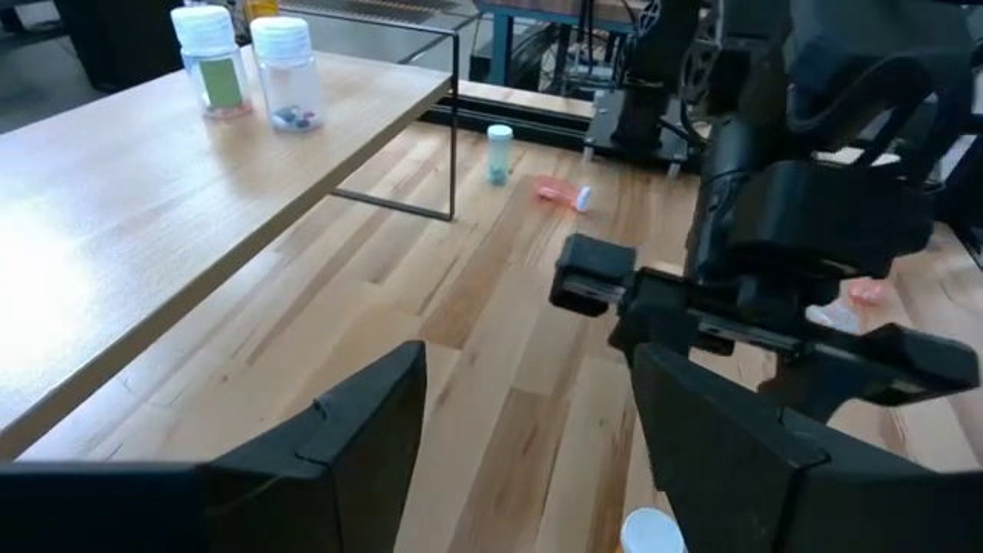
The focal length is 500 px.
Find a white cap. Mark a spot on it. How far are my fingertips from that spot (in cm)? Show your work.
Where the fingertips would meet: at (540, 367), depth ~ 11.0 cm
White cap: at (195, 36), depth ~ 29.2 cm
Forward = object depth - fingertip depth = 29.2 - 11.0 = 18.2 cm
Right of the fingertips ~ -18.8 cm
Down from the fingertips ~ -16.4 cm
Straight-line distance = sqrt(forward**2 + right**2 + down**2) = sqrt(18.2**2 + (-18.8)**2 + (-16.4)**2) = 30.9 cm
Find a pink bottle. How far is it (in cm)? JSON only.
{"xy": [572, 194], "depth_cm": 54.5}
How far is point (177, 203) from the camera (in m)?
0.245
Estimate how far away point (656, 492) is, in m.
0.296
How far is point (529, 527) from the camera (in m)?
0.277
